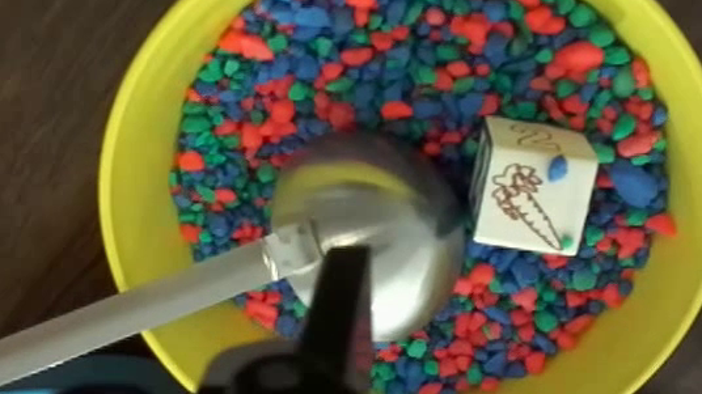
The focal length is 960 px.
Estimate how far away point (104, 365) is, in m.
0.33
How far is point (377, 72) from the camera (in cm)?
28.3
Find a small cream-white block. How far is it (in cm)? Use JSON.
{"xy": [536, 159], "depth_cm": 26.6}
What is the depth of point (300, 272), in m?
0.27
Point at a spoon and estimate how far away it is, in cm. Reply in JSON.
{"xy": [362, 191], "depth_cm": 27.6}
